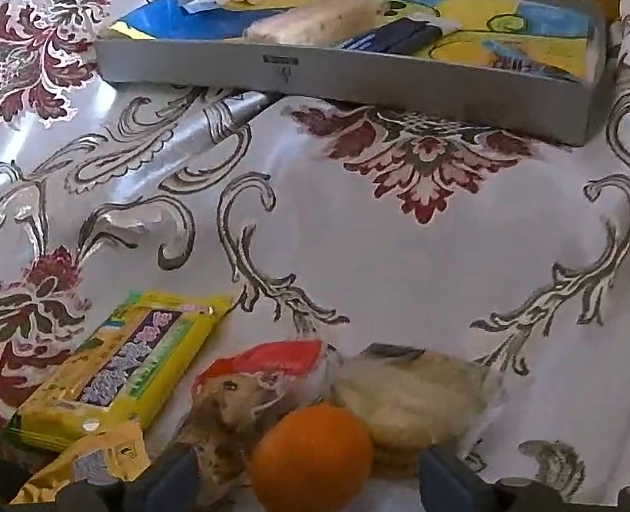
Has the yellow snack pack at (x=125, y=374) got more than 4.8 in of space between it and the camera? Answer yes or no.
yes
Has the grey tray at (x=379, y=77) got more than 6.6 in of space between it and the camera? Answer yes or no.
yes
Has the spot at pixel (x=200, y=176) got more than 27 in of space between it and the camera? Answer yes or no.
no
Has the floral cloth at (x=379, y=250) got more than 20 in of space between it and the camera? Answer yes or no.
no
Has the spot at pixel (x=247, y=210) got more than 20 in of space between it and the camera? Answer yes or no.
no
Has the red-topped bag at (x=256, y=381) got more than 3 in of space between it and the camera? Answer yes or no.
yes
